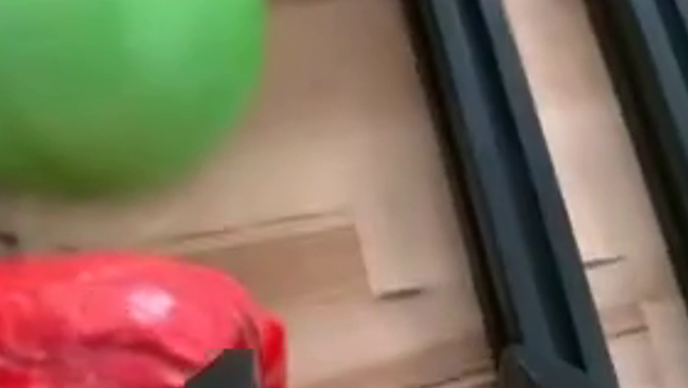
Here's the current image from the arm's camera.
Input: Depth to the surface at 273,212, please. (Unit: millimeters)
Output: Looks like 198 millimeters.
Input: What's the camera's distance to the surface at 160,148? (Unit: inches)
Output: I'd estimate 6.3 inches.
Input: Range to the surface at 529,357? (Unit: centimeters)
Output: 10.1 centimeters from the camera.
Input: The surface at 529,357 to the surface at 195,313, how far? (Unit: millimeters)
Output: About 63 millimeters apart.
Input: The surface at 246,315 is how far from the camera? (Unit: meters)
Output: 0.147 meters, roughly.
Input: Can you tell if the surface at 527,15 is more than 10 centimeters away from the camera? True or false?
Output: true
